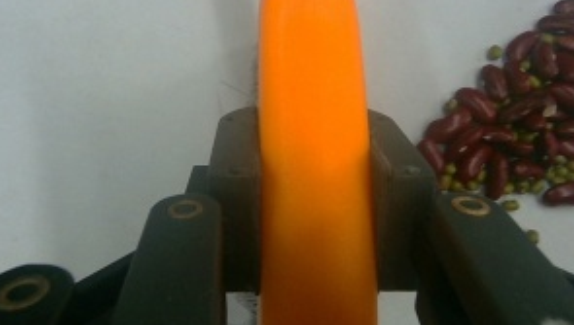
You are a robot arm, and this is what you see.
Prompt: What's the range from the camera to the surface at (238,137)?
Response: 9.1 cm.

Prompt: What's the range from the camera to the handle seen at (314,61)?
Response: 8.9 cm.

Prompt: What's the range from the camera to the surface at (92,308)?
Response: 6.4 cm.

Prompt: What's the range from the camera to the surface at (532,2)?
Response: 16.0 cm.

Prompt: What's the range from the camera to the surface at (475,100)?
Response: 15.1 cm.

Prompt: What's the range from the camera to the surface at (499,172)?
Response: 14.6 cm.

